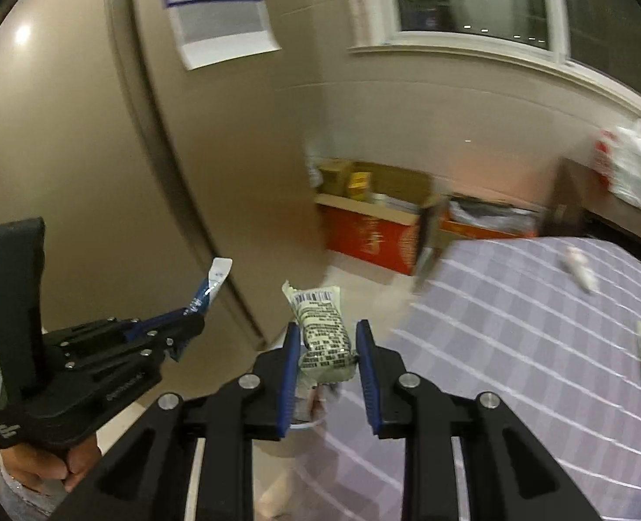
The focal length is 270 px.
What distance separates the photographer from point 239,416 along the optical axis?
61mm

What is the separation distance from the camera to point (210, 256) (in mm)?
699

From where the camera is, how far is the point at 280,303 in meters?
0.999

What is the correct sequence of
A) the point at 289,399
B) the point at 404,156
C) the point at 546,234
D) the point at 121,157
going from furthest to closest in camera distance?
the point at 404,156
the point at 546,234
the point at 121,157
the point at 289,399

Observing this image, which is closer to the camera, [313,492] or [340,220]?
[313,492]

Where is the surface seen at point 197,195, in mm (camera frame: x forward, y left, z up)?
(577, 290, 152)

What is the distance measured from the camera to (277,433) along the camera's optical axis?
0.205ft

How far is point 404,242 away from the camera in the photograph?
1076mm

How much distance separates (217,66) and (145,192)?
336 millimetres

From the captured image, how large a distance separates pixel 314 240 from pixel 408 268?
439mm

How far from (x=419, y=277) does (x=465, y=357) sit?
1042mm

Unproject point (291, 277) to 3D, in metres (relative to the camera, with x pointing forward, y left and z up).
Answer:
(1.015, 0.109, -0.063)

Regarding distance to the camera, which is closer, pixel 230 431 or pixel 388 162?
pixel 230 431

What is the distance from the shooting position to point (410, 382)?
0.074 meters

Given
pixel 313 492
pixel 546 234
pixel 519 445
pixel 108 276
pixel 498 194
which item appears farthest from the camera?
pixel 498 194

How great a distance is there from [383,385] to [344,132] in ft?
4.128

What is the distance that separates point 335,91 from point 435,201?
656mm

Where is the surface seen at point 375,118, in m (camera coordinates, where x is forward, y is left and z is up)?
(1.020, -0.233, 0.606)

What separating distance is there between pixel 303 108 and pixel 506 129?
93.5 centimetres

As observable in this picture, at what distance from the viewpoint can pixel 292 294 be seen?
146mm

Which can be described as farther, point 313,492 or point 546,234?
point 546,234

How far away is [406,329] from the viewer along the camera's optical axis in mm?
209

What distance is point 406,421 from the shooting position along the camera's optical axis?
63 millimetres
